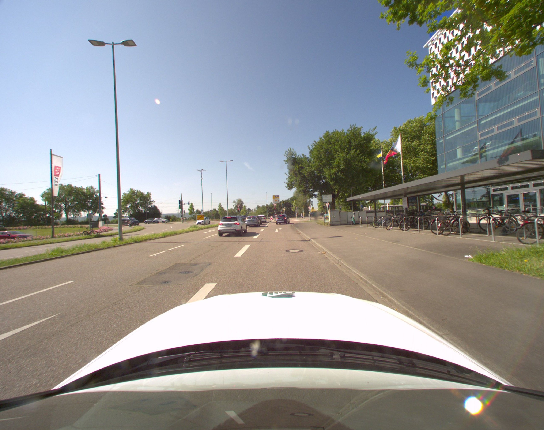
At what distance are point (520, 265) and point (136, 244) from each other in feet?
50.3

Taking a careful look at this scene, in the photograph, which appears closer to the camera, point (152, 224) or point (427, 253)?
point (427, 253)

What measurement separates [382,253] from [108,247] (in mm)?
12547

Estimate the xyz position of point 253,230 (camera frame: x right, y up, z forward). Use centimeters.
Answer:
(-185, -155, 2048)

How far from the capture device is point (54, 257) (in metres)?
8.21

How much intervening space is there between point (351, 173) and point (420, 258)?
15.8 meters

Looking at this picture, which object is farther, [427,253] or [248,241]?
[248,241]

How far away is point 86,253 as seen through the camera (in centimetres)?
936

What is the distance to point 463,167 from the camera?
716 centimetres

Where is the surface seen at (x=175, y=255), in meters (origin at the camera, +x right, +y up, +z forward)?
(-3.82, -1.59, 8.21)

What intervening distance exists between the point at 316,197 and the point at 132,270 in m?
27.5

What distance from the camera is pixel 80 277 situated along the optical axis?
555cm

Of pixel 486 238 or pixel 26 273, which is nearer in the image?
pixel 26 273

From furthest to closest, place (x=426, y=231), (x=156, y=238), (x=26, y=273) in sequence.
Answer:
(x=156, y=238) > (x=426, y=231) > (x=26, y=273)

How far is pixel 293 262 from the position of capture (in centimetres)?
651

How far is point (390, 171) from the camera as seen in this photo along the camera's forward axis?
39016 millimetres

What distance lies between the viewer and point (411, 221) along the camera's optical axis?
478 inches

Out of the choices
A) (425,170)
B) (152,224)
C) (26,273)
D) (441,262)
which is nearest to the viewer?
(441,262)

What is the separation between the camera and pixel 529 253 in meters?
4.46

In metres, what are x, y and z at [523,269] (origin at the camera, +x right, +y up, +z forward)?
(5.07, -1.09, 4.04)

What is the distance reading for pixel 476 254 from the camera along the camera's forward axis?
16.8 ft

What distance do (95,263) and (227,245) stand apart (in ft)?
16.8

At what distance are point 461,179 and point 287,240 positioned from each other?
8.53 meters
